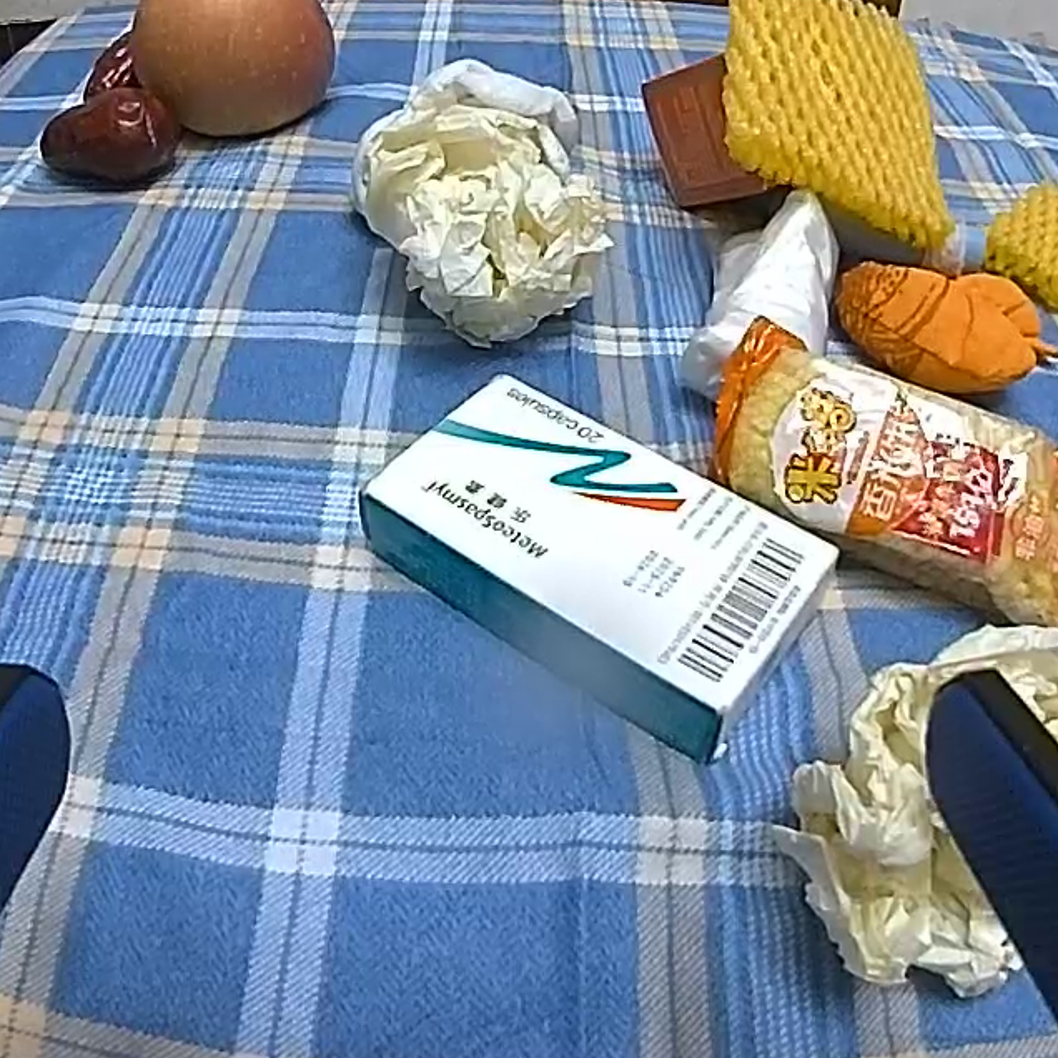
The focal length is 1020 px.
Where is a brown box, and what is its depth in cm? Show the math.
Location: (694, 138)
Opposite edges: (672, 70), (728, 205)
Span in pixels = sqrt((728 - 672)^2 + (205 - 70)^2) = 146 px
Physical span: about 4.8 cm
Depth = focal length * physical span / span in pixels = 1020 * 4.8 / 146 = 33.5 cm
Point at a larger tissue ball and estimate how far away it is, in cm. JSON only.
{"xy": [486, 213], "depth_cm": 25.2}
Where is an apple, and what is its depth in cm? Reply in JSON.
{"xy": [237, 47], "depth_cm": 33.8}
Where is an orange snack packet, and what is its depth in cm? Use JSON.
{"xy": [919, 504], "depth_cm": 20.8}
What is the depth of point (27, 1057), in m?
0.132
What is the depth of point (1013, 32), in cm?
158.0
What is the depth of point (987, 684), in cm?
9.8
